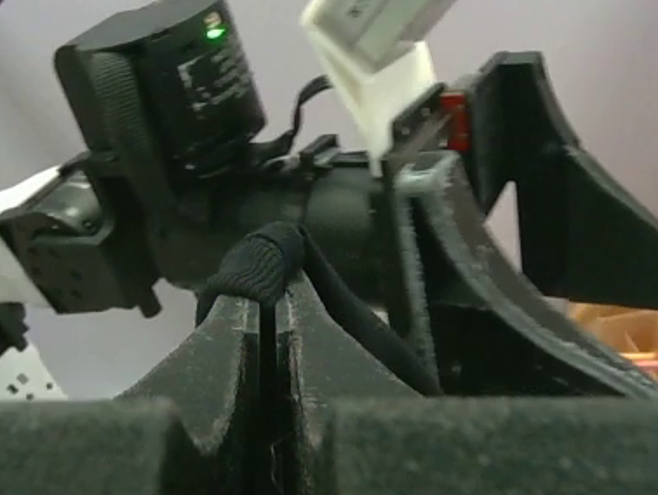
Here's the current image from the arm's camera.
In the real scene, point <255, 61> and point <44, 283> are separated by 36.7 centimeters, point to point.
In the real scene, point <161, 49> and point <324, 60> are separated by 5.5 centimeters, point to point.
In the real scene, point <549, 173> and point <65, 142> are separated by 51.4 centimeters, point to point.
The distance from the camera to point <161, 49> is 21.5 centimeters.
In this image, the depth of point <44, 283> is roughly 31.8 centimeters.
The estimated depth of point <255, 61> from the camera is 62.5 centimeters.
